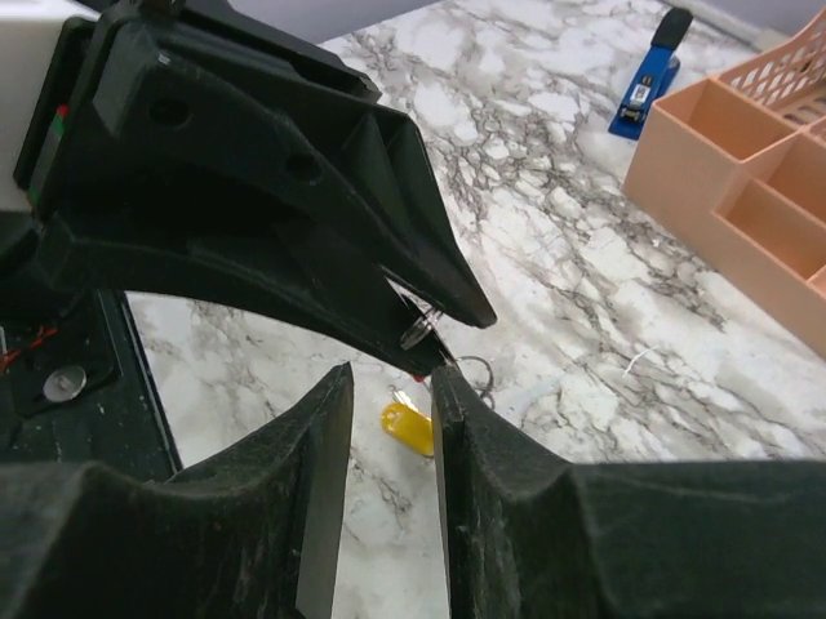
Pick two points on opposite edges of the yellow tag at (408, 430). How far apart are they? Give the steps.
Physical size: about 2.2 cm
Edges: (402, 441), (420, 413)
Apparent size = sqrt((420 - 402)^2 + (441 - 413)^2) = 33 px
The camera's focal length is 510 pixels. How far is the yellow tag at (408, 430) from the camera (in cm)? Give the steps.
Depth = focal length * physical size / apparent size = 510 * 2.2 / 33 = 34.0 cm
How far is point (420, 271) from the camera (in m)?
0.154
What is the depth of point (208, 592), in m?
0.050
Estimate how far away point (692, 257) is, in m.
0.409
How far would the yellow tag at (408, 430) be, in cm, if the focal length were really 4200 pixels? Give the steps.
Depth = focal length * physical size / apparent size = 4200 * 2.2 / 33 = 280.0 cm
